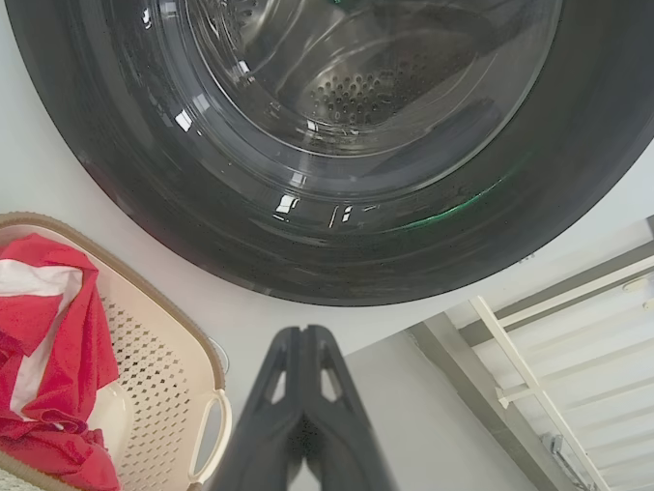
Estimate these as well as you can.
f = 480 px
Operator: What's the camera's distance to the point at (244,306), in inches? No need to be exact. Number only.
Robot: 21
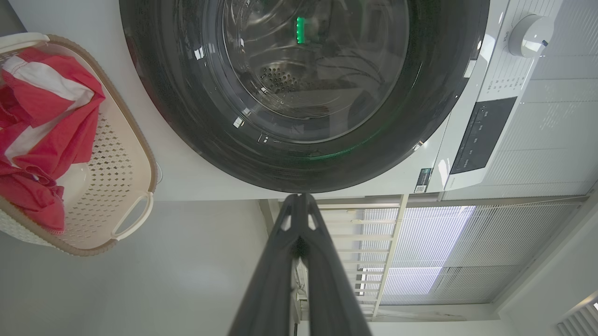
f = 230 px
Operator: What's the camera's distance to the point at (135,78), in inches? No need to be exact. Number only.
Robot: 15
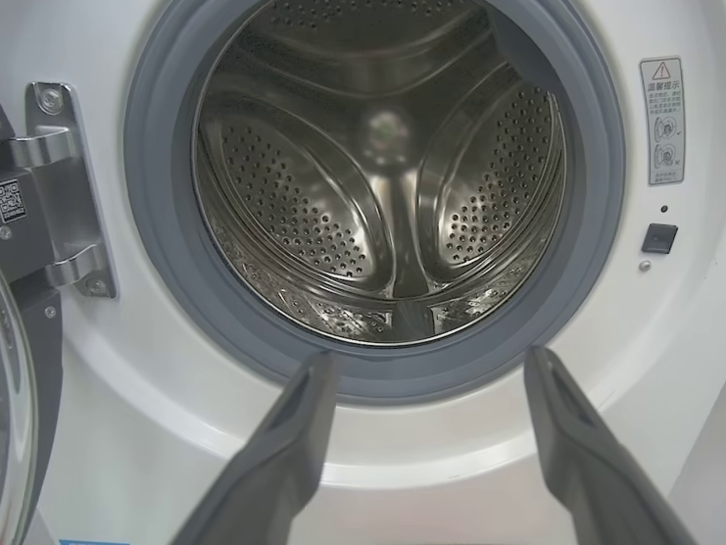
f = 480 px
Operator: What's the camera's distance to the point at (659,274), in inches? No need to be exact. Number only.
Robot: 13
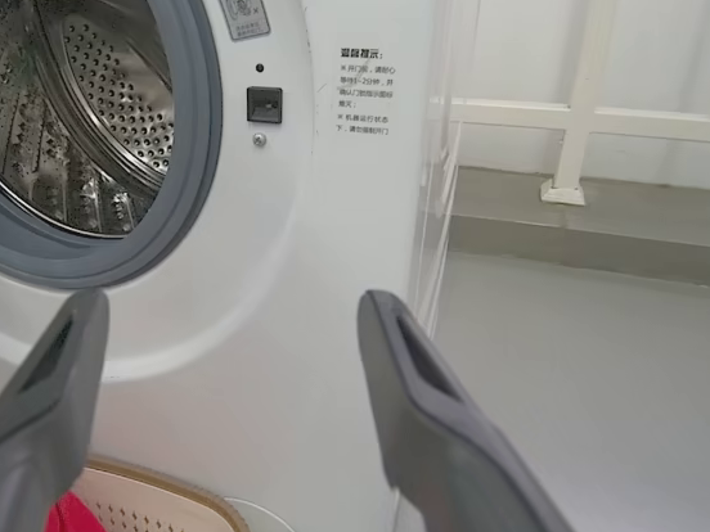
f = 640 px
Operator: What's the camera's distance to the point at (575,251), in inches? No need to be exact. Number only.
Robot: 46
